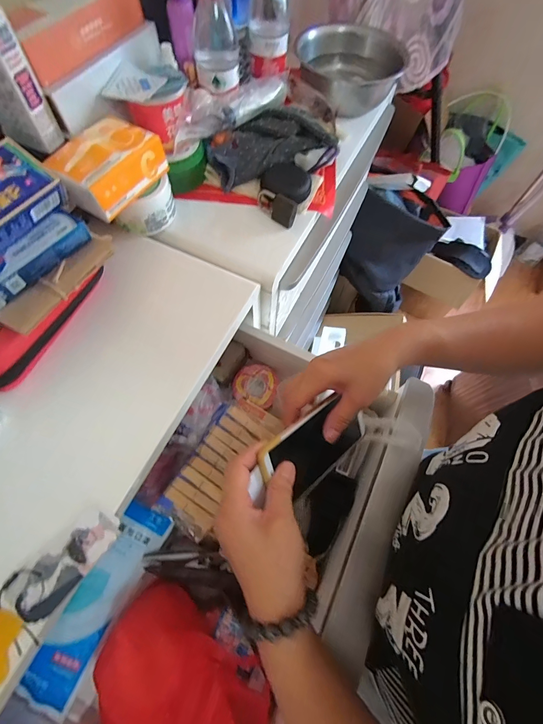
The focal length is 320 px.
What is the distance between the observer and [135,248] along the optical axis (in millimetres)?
467

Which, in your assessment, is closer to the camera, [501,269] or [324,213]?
[324,213]

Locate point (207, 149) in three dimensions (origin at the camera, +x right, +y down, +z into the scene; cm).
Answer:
(-10.1, -33.5, 50.3)

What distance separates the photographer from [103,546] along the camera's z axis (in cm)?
30.9

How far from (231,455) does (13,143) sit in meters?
0.407

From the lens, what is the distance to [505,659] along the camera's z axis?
0.559 feet

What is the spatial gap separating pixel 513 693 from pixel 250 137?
64.7 centimetres

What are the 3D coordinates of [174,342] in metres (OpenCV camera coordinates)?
(-0.157, -0.031, 0.513)

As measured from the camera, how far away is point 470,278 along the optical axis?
126.6 cm

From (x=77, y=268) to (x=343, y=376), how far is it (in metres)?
0.326

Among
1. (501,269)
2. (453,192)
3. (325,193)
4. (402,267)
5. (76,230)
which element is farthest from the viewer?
(501,269)

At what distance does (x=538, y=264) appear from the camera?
164.9 centimetres

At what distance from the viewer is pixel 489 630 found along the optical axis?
18.2cm

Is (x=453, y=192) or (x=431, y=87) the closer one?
(x=431, y=87)

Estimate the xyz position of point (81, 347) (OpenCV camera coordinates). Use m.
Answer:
(-0.266, -0.020, 0.445)

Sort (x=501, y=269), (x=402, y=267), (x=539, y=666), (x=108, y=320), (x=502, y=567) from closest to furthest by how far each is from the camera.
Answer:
(x=539, y=666) → (x=502, y=567) → (x=108, y=320) → (x=402, y=267) → (x=501, y=269)

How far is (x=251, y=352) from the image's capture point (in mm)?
537

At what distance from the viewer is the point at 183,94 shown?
41.3cm

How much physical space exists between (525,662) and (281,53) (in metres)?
0.748

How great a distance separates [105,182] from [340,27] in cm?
59.8

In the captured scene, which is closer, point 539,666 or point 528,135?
point 539,666

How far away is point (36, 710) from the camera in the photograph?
1.092 ft

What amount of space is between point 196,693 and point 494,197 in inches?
84.78
